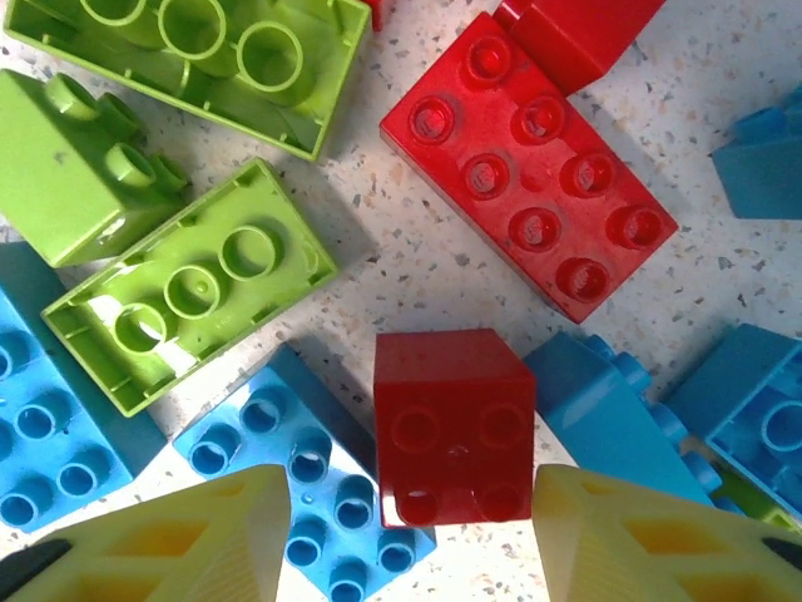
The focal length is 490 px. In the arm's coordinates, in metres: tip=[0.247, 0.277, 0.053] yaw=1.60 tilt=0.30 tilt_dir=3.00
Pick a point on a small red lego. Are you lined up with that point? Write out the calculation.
Small red lego: at (451, 420)
Going straight down, the gripper lands at: (409, 477)
Offset right in the picture ~ 0.008 m
Offset up in the picture ~ 0.012 m
Picture right, in the arm's axes = (cos(yaw), sin(yaw)) = (cos(1.60), sin(1.60)) = (-0.029, 1.000)
Picture up, in the arm's axes = (-sin(yaw), cos(yaw)) = (-1.000, -0.029)
Move = offset right * picture right + offset up * picture up = 0.008 * (-0.029, 1.000) + 0.012 * (-1.000, -0.029) = (-0.012, 0.008) m
Goal = tip + move = (0.247, 0.277) + (-0.012, 0.008) = (0.235, 0.285) m
Distance to move = sqrt((-0.012)**2 + 0.008**2) = 0.014 m
Lined up (within 0.02 m)? 0.014 < 0.02, so yes
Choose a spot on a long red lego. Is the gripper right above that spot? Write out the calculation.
Long red lego: at (533, 182)
Going straight down, the gripper lands at: (409, 477)
Offset right in the picture ~ 0.028 m
Offset up in the picture ~ 0.058 m
Picture right, in the arm's axes = (cos(yaw), sin(yaw)) = (cos(1.60), sin(1.60)) = (-0.029, 1.000)
Picture up, in the arm's axes = (-sin(yaw), cos(yaw)) = (-1.000, -0.029)
Move = offset right * picture right + offset up * picture up = 0.028 * (-0.029, 1.000) + 0.058 * (-1.000, -0.029) = (-0.059, 0.026) m
Goal = tip + move = (0.247, 0.277) + (-0.059, 0.026) = (0.188, 0.303) m
Distance to move = sqrt((-0.059)**2 + 0.026**2) = 0.064 m
Lined up (within 0.02 m)? 0.064 >= 0.02, so no
